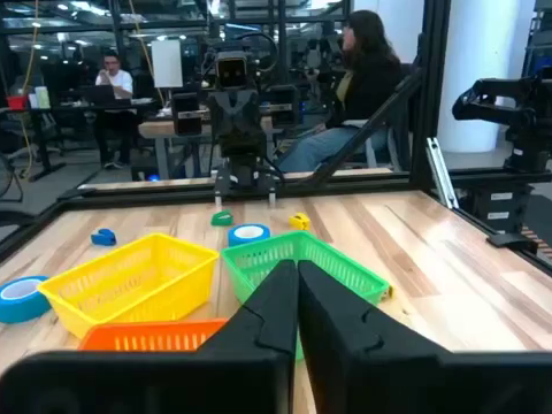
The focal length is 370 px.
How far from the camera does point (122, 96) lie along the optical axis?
3.33 m

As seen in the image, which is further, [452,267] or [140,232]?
[140,232]

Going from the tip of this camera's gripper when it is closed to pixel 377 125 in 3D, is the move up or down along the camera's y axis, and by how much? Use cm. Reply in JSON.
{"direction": "up", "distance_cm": 17.7}

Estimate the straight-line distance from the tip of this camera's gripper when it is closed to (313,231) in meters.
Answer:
0.49

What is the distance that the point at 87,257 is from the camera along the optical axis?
1.752ft

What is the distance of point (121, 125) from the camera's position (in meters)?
3.52

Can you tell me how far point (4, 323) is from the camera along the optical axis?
38.9cm

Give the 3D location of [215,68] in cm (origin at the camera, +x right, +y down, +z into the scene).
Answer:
(-9.0, -20.6, 55.2)

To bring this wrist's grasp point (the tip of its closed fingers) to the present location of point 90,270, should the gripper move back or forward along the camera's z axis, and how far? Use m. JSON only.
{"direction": "forward", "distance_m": 0.283}

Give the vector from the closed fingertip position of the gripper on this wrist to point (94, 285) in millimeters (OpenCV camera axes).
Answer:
(-203, 66, 287)

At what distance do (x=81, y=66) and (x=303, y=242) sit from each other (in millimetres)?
4255

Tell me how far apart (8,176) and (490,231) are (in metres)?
3.81

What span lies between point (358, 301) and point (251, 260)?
0.36 m

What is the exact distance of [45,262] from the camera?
0.52 metres

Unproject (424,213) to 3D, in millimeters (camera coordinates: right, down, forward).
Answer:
(260, 11, 658)

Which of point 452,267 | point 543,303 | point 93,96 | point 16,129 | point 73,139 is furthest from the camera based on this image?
point 73,139

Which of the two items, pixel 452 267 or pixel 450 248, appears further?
pixel 450 248

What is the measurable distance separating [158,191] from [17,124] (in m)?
3.68

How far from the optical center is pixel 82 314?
32.0 cm

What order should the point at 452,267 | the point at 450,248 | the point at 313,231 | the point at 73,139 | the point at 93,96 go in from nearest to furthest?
the point at 452,267, the point at 450,248, the point at 313,231, the point at 93,96, the point at 73,139

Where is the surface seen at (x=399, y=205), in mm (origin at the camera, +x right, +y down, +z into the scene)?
(229, -3, 699)

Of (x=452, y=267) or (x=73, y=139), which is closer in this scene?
(x=452, y=267)

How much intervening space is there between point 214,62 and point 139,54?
3.86m

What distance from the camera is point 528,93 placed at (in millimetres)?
754

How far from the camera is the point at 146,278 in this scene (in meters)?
0.45

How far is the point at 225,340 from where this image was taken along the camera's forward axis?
0.197ft

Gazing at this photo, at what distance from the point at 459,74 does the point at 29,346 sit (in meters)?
3.94
